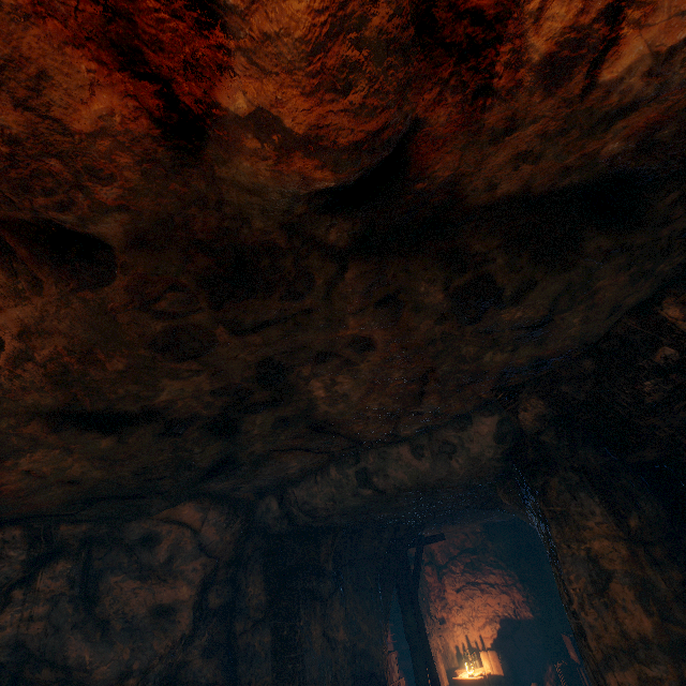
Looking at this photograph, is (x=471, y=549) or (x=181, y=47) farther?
(x=471, y=549)

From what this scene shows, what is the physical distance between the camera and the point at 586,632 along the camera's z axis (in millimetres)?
4125

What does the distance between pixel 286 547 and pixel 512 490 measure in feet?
16.0

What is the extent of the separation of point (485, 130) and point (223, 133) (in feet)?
4.77

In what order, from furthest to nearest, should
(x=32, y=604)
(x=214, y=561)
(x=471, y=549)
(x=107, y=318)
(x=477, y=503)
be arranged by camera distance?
(x=471, y=549), (x=477, y=503), (x=214, y=561), (x=32, y=604), (x=107, y=318)

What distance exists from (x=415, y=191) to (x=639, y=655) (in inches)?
207

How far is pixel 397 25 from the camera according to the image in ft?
4.26

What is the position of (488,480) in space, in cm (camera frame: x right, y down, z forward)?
(261, 248, 617)

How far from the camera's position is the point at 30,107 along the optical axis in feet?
4.37

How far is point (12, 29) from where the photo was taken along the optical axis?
1.20 m

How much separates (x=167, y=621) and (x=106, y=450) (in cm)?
458

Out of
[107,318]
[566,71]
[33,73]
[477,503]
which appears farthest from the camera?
[477,503]

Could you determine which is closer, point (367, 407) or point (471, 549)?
point (367, 407)

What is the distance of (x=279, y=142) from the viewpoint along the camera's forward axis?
4.77 ft

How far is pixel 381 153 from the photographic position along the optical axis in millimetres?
1674

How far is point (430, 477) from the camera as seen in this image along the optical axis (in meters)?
6.12

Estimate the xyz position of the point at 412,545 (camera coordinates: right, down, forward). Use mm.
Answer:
(2063, 6029, 10234)

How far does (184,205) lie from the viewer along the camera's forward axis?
6.15 feet

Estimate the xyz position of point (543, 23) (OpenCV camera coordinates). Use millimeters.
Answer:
(911, -1450, 1555)

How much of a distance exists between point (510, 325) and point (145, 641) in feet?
24.7

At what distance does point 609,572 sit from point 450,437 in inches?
97.2

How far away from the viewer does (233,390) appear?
155 inches
